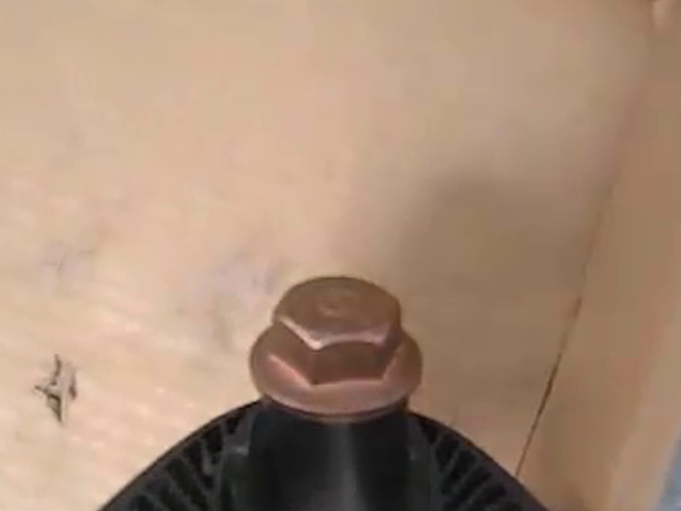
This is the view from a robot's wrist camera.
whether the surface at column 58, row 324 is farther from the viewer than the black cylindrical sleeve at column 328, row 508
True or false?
true
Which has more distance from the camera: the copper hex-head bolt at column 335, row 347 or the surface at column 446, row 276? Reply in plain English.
The surface at column 446, row 276 lies farther out.
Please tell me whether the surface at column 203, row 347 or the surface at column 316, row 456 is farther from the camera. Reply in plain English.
The surface at column 203, row 347 is further away.
